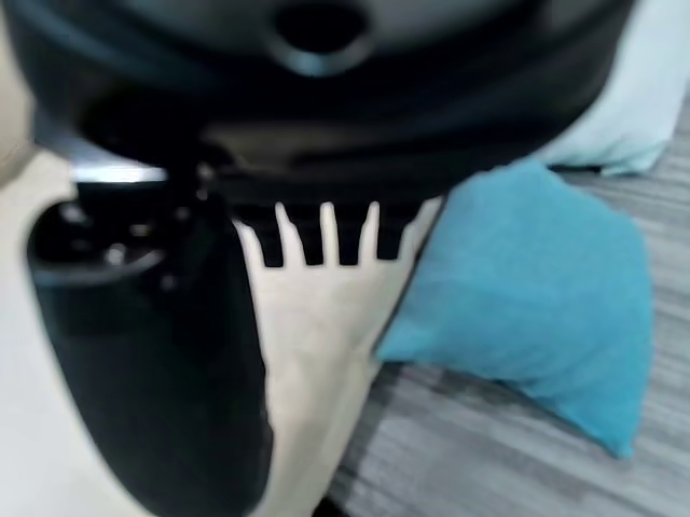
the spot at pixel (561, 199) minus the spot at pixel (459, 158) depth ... 43.2 cm.
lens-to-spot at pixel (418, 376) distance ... 59.1 cm.
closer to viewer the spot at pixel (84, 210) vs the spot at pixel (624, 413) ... The spot at pixel (84, 210).
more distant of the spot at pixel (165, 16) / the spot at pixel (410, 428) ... The spot at pixel (410, 428).
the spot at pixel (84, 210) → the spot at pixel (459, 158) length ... 7.1 cm.
